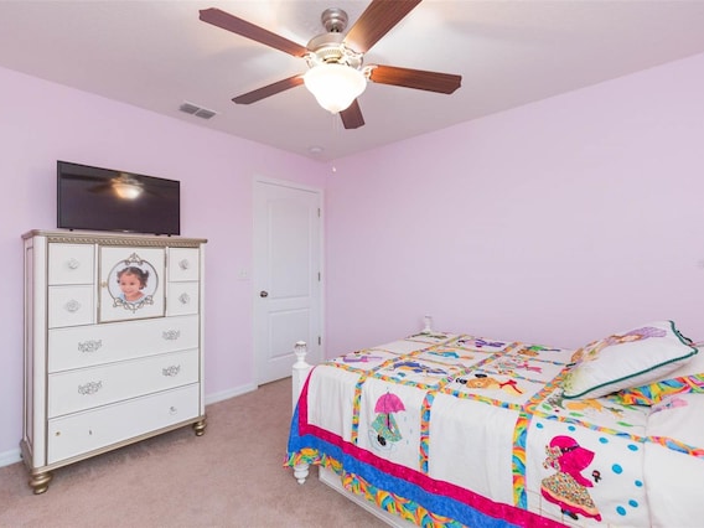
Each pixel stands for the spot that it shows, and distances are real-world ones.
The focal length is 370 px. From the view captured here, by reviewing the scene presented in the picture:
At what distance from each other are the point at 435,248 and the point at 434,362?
1.51m

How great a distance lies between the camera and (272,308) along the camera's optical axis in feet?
12.9

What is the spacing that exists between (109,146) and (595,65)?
11.2ft

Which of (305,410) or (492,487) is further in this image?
(305,410)

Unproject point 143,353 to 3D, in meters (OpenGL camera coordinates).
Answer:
(-1.39, -0.60, -2.43)

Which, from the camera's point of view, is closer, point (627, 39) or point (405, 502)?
point (405, 502)

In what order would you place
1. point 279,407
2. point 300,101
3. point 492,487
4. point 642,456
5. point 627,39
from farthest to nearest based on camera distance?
point 279,407, point 300,101, point 627,39, point 492,487, point 642,456

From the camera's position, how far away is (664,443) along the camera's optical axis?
1.16 metres

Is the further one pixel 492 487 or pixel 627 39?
pixel 627 39

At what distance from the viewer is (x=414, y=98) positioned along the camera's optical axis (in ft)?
9.02

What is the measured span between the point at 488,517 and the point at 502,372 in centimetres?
71

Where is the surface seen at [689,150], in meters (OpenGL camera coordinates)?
(2.08, 0.70, -2.31)

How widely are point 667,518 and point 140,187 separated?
326cm

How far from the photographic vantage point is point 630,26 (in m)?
1.98

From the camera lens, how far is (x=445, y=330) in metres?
3.37

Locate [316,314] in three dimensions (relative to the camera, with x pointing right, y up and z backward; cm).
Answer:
(-42, -60, -437)

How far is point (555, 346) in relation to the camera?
278cm

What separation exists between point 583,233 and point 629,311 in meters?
0.60

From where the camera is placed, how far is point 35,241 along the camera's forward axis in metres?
2.04

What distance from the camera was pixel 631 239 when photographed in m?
2.49

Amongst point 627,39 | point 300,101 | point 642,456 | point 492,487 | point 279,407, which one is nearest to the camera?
point 642,456

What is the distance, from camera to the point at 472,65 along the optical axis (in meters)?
2.31

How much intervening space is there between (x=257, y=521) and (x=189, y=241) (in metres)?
1.81
